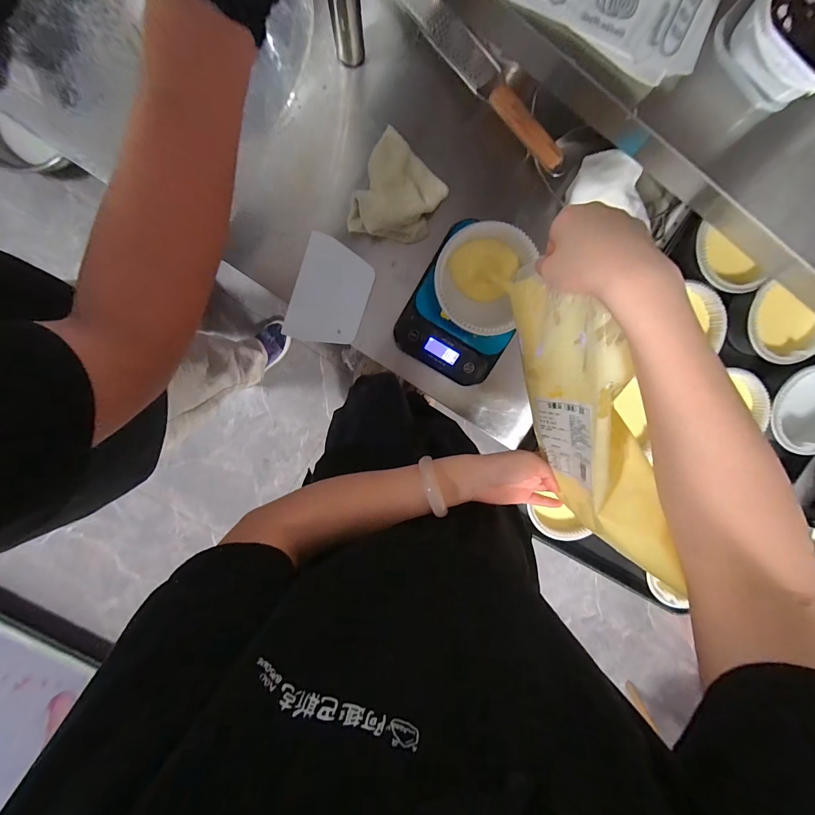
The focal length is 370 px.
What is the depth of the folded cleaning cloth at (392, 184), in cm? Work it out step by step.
Edges: (404, 139), (351, 233)
Actual size ≈ 15.0 cm
Size in pixels = √((404 − 351)² + (233 − 139)²) = 108 px
Depth = focal length × actual size / size in pixels = 370 × 15.0 / 108 = 51.4 cm
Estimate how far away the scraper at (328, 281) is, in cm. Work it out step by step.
Edges: (335, 239), (303, 341)
Actual size ≈ 15.9 cm
Size in pixels = √((335 − 303)² + (341 − 239)²) = 107 px
Depth = focal length × actual size / size in pixels = 370 × 15.9 / 107 = 55.0 cm
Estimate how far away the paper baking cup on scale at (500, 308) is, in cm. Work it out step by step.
Edges: (501, 221), (464, 330)
Actual size ≈ 15.4 cm
Size in pixels = √((501 − 464)² + (330 − 221)²) = 115 px
Depth = focal length × actual size / size in pixels = 370 × 15.4 / 115 = 49.5 cm
